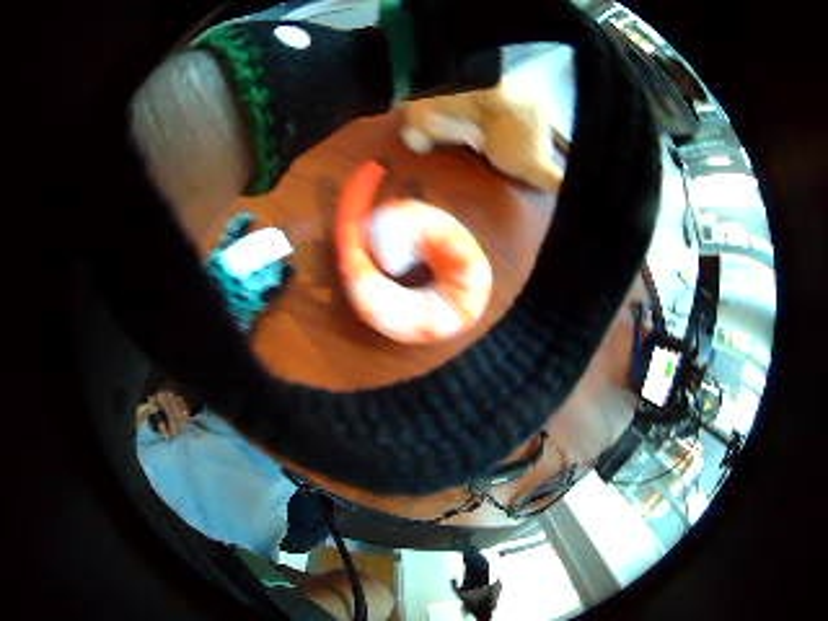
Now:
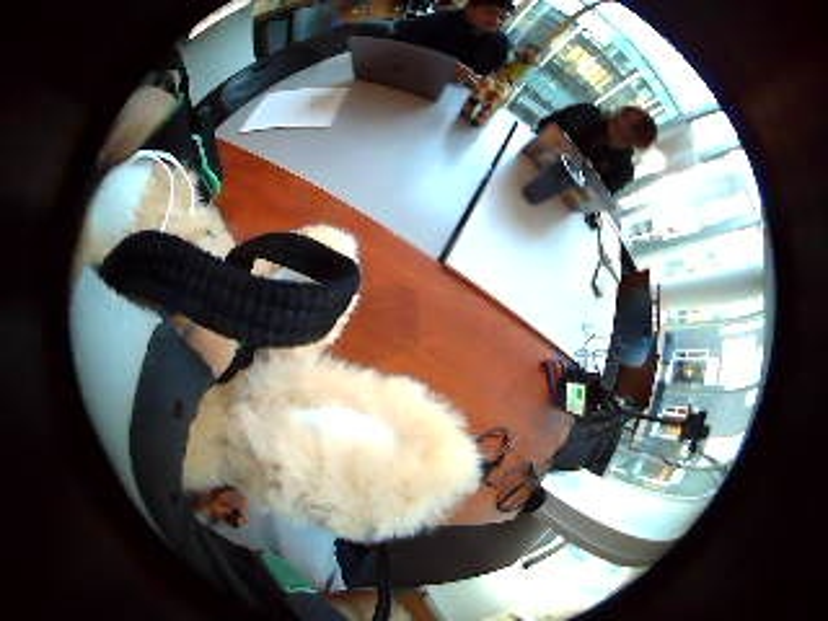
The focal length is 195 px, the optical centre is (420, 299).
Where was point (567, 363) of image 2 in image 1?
[657, 318]
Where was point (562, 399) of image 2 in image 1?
[642, 375]
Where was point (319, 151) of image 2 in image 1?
out of view
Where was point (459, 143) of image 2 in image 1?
out of view
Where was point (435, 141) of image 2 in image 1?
out of view
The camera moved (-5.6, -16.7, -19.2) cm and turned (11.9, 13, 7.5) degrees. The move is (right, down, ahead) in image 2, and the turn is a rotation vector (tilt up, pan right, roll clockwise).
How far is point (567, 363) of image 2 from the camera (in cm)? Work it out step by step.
In image 1: (657, 318)
Lens distortion: too large to triangulate
Depth by eye ≈ 49.1 cm
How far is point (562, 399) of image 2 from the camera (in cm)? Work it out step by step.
In image 1: (642, 375)
Lens distortion: too large to triangulate
Depth by eye ≈ 47.1 cm
